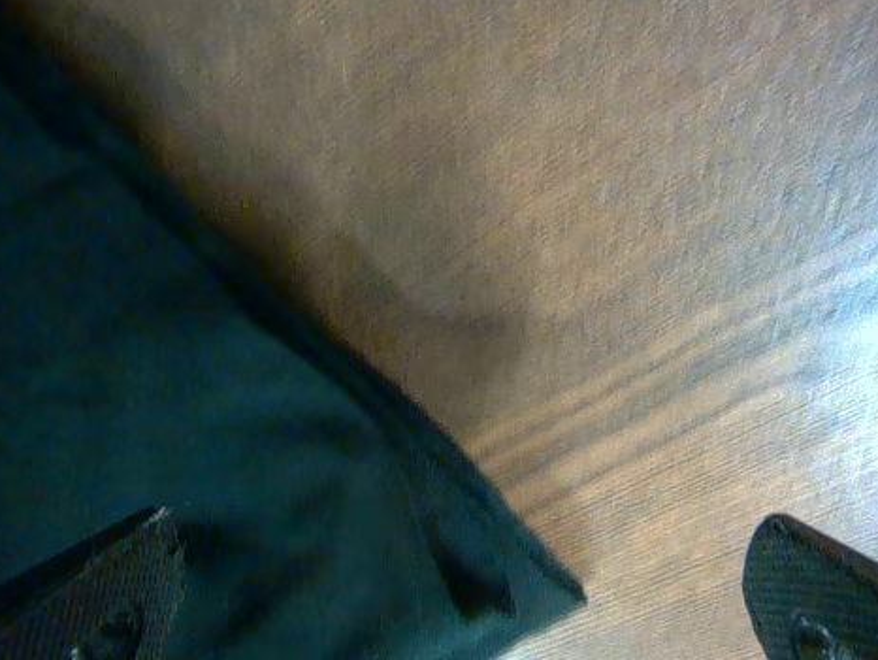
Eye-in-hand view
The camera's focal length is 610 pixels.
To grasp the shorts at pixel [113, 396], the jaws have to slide left.
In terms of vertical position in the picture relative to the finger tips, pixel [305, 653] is further down.
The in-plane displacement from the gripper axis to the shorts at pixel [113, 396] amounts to 10.5 cm left and 2.6 cm down.
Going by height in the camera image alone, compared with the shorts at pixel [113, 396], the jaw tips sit lower.
